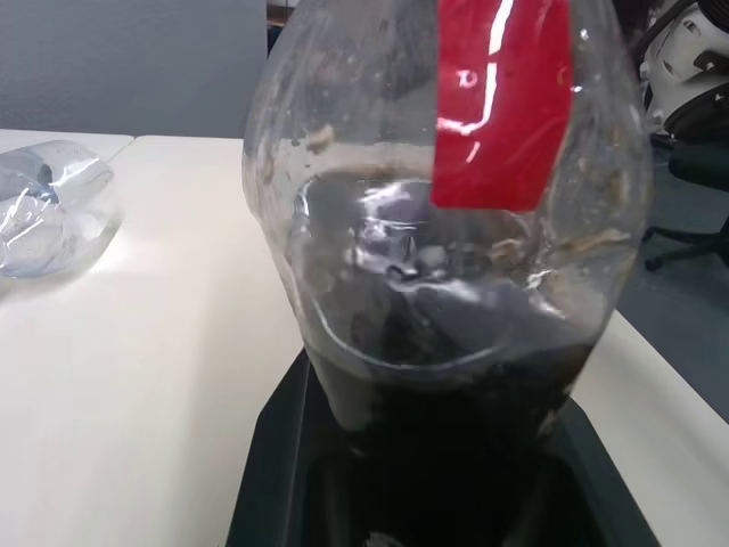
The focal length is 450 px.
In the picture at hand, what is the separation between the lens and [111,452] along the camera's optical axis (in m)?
0.17

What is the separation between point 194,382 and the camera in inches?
7.83

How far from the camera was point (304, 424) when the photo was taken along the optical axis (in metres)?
0.06

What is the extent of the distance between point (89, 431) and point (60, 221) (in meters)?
0.12

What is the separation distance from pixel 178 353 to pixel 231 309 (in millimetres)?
39

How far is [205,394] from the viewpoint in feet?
0.64

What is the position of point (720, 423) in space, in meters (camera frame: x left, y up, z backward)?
(-0.169, -0.069, -0.207)

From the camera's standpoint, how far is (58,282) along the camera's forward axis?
24.7 centimetres

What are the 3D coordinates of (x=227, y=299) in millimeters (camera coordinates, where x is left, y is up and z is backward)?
(75, -13, -248)

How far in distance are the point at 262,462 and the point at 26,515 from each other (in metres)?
0.14

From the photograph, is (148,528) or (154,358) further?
(154,358)

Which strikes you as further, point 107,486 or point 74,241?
point 74,241

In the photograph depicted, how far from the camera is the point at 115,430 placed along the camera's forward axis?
178 millimetres

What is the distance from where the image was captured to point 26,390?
19.1cm

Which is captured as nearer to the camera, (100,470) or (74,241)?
(100,470)

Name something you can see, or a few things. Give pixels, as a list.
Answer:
- drink [456, 400]

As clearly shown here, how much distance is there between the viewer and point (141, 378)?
199mm

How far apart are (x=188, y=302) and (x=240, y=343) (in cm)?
4.6
